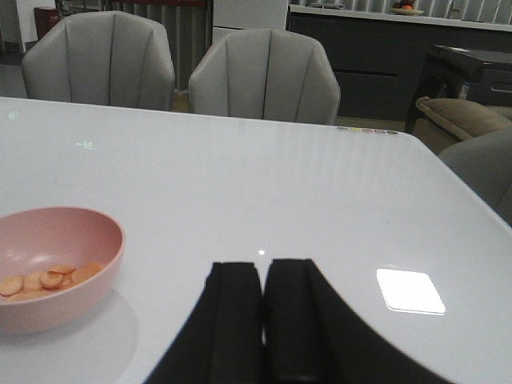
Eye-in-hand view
| the bowl at (42, 239) left/right from fingers | Left: 8 in |
| tool tip to the bowl at (42, 239) along axis | 9 in |
